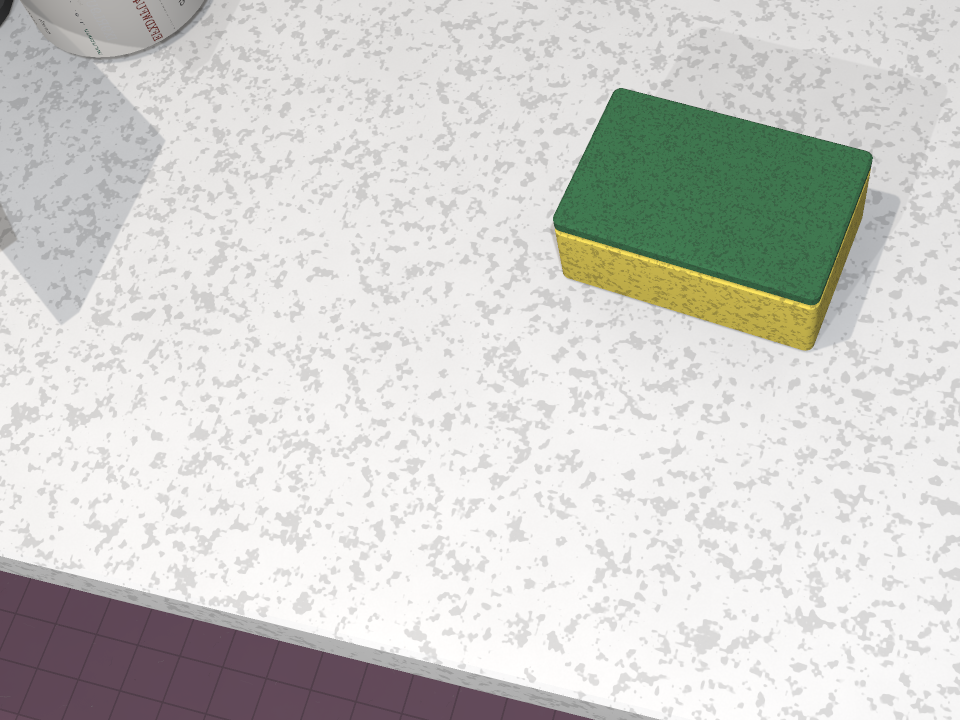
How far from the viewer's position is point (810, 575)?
1.504ft

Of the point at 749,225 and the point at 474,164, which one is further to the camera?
the point at 474,164

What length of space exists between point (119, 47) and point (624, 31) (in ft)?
0.72

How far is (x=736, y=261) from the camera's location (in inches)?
18.53

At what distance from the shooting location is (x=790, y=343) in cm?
49.3

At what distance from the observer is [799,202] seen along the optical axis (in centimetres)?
47.8

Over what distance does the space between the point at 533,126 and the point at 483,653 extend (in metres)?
0.22

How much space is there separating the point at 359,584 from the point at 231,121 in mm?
217

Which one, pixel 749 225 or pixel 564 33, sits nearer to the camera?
pixel 749 225

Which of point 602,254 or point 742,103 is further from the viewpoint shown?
point 742,103

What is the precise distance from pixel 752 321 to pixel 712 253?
34 millimetres

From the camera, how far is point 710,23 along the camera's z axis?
57.0 centimetres

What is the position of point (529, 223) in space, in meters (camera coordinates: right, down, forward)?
(0.019, -0.053, 0.538)

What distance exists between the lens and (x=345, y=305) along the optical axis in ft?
1.75

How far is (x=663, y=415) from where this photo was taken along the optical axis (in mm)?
493

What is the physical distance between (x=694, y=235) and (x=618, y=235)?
2.6cm

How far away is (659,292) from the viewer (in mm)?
501

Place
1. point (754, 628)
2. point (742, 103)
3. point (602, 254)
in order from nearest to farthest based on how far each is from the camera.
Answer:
point (754, 628) → point (602, 254) → point (742, 103)

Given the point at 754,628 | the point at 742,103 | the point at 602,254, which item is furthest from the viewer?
the point at 742,103

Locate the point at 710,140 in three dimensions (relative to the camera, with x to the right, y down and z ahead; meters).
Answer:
(0.083, -0.079, 0.495)

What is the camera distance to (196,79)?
59.8 centimetres

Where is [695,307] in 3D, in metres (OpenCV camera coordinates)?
(0.078, -0.019, 0.500)

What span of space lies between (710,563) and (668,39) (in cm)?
22.7
